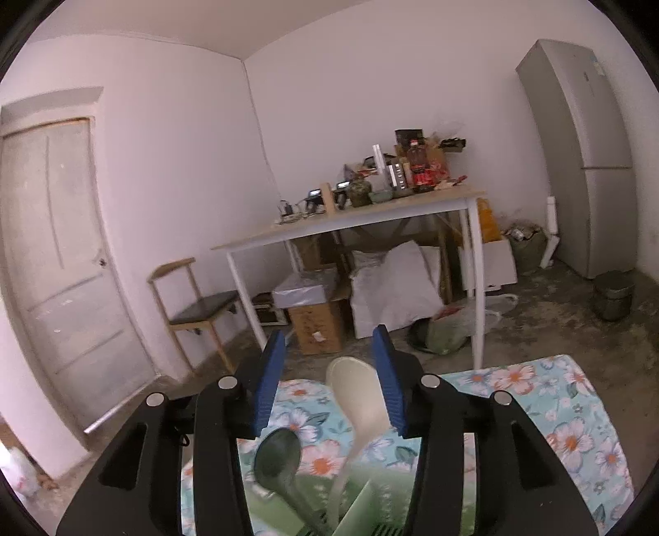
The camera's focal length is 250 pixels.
Prompt: Please report the distance between the lens and pixel (295, 366). Round it.
Response: 1.3 m.

Prompt: How far apart, point to point, are the white desk near (354, 223) and the dark spoon near (278, 452)? Round it.
Response: 0.8 m.

Prompt: Is pixel (292, 137) more in the foreground than pixel (294, 240)?
Response: Nope.

Prompt: Which sits in front relative to the camera, the dark spoon near (278, 452) or the white desk near (354, 223)?
Response: The dark spoon.

Prompt: Of pixel (258, 475) and pixel (406, 345), which is a longer way from the camera?
Response: Pixel (406, 345).

